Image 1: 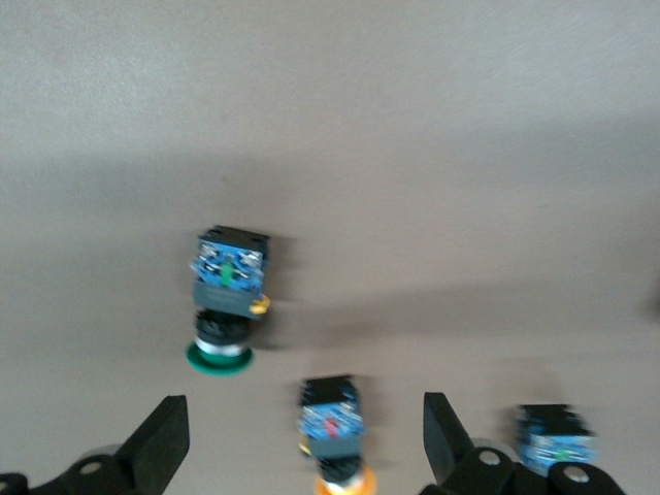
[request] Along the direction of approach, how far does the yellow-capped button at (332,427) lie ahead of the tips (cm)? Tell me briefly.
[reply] 6.9cm or so.
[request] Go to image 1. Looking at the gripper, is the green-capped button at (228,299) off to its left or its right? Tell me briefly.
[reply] My answer: left.
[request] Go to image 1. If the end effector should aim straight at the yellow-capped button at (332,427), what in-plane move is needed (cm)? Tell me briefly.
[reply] About 1.0cm right and 4.8cm down.
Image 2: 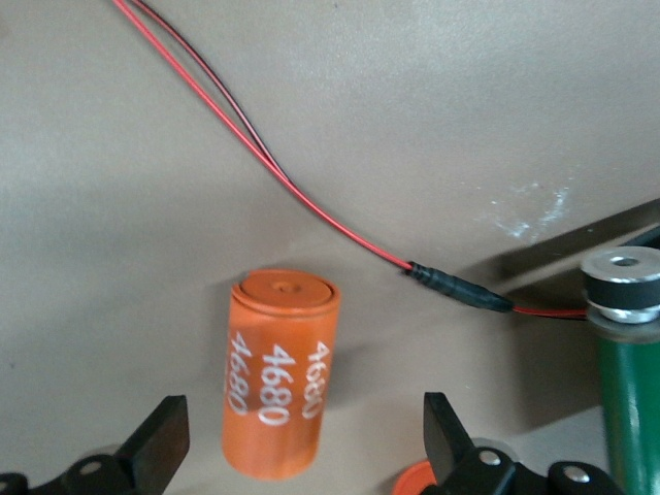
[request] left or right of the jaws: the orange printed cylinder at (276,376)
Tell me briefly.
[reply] It's left for the orange printed cylinder at (276,376).
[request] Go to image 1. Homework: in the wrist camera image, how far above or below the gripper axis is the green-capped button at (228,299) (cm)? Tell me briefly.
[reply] Moving 3.3cm up aligns it.
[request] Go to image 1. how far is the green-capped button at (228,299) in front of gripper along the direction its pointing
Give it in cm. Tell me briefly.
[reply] 4.9cm from the fingertips.
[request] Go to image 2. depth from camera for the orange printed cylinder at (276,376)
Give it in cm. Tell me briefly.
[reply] Close to 15.5cm.
